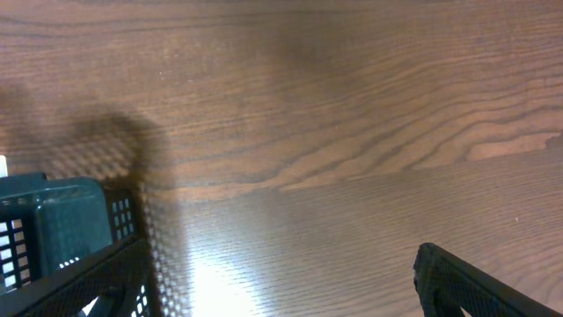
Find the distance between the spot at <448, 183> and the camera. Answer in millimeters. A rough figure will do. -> Around 331mm
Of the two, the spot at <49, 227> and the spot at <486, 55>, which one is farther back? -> The spot at <486, 55>
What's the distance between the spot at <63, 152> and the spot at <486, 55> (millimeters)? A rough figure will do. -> Around 494mm
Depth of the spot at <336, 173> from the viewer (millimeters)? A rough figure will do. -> Around 322mm
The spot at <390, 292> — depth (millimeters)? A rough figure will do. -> Around 322mm
